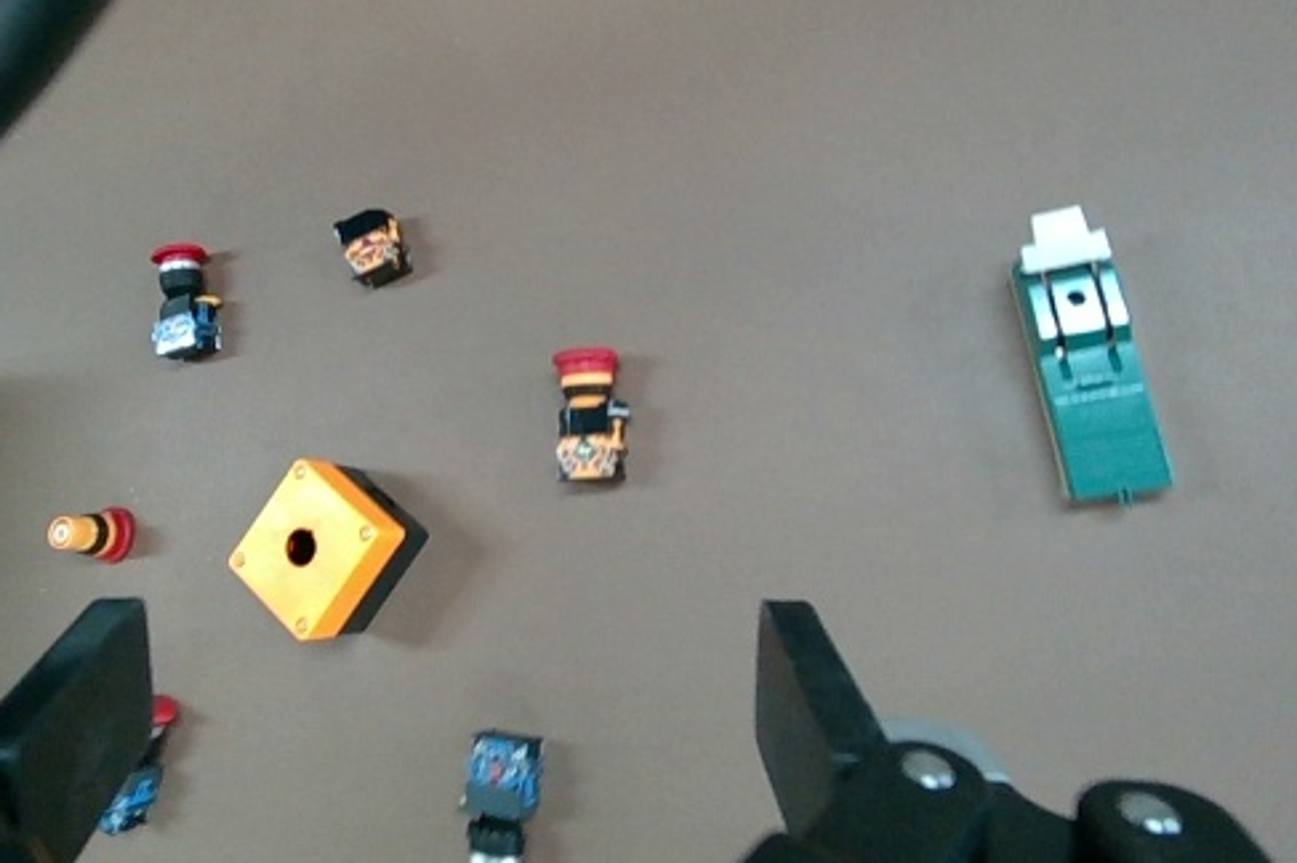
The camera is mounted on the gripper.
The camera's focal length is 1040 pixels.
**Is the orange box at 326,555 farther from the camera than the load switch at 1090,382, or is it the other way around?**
The orange box.

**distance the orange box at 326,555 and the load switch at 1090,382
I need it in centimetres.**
41.1 centimetres.

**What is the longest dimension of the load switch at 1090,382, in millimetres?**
140 millimetres.

